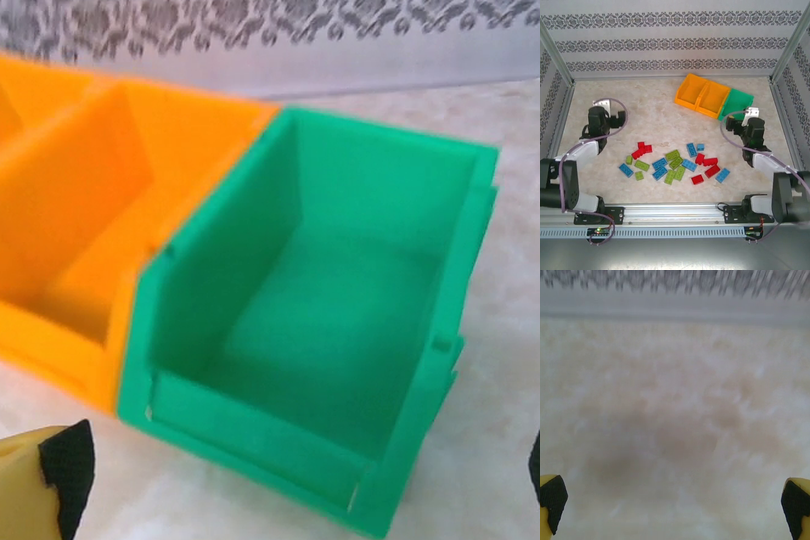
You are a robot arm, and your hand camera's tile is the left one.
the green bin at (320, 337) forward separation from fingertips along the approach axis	150 millimetres
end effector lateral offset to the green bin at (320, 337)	right by 7 millimetres
